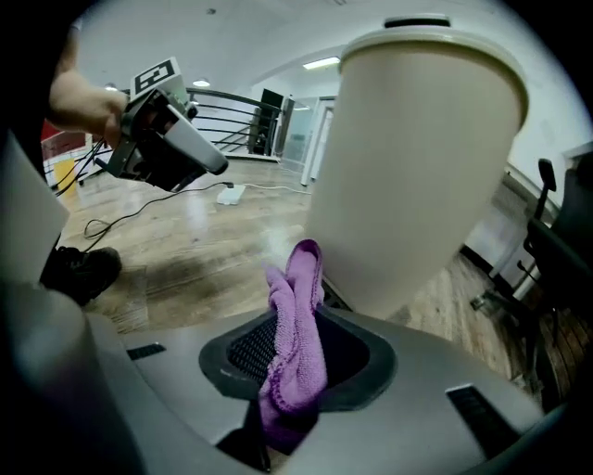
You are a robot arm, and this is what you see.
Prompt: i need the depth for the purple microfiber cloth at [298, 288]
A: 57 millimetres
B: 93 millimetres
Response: B: 93 millimetres

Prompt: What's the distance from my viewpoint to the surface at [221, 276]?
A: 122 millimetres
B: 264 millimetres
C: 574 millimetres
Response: B: 264 millimetres

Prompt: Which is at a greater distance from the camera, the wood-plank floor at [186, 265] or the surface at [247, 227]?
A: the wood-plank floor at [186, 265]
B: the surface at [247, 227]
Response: B: the surface at [247, 227]

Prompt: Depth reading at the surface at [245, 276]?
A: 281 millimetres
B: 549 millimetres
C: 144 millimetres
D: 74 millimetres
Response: A: 281 millimetres

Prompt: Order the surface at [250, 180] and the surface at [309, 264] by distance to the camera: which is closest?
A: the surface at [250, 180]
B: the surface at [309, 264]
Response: B: the surface at [309, 264]

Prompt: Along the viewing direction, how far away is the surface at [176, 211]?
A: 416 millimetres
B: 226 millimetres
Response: A: 416 millimetres

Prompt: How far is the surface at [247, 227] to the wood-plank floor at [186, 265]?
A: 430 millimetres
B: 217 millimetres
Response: B: 217 millimetres

